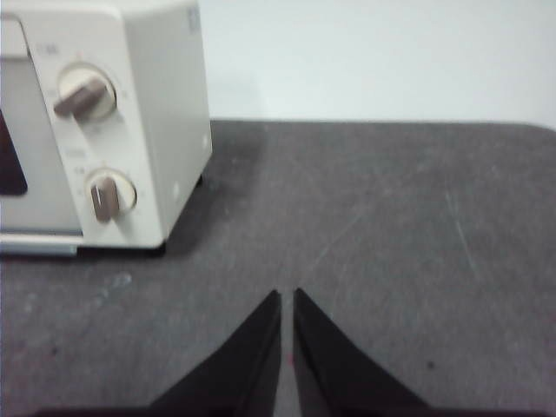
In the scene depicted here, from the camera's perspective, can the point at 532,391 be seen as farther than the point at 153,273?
No

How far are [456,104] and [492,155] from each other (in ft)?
0.502

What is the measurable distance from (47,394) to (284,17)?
0.580m

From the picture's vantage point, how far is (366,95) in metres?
0.683

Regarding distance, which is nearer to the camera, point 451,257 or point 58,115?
point 58,115

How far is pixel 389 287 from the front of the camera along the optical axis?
0.322 m

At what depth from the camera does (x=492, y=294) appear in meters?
0.316

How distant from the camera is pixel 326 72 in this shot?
662 mm

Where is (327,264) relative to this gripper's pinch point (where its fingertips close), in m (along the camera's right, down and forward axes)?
(0.036, 0.021, 0.222)

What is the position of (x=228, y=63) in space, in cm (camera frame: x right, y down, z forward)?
(-9.5, -23.9, 65.3)

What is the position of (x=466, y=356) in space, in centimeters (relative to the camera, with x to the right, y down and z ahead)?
(12.2, 10.0, 26.3)

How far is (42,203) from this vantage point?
301 millimetres

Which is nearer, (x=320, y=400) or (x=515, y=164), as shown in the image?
(x=320, y=400)

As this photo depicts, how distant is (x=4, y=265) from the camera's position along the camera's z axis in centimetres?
33.1

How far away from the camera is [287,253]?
0.358 meters

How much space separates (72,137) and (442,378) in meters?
0.291

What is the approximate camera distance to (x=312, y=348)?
0.277ft

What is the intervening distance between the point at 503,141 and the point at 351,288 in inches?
18.32

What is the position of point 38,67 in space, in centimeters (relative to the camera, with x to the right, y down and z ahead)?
(-15.5, -8.8, 24.8)

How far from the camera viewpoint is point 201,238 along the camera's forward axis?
375 mm

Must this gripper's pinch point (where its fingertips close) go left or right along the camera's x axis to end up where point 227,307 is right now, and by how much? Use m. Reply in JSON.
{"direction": "left", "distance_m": 0.045}

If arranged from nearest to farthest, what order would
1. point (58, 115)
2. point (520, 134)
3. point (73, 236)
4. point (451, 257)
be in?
point (58, 115) < point (73, 236) < point (451, 257) < point (520, 134)

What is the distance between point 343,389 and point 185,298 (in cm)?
25.3

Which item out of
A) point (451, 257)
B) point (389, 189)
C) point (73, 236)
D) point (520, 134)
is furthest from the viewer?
point (520, 134)

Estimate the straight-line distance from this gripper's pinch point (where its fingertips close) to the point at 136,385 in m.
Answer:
0.167

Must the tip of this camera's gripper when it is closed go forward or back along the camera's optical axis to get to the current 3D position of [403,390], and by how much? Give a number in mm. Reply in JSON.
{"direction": "back", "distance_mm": 53}

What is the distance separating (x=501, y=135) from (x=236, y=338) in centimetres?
69.8
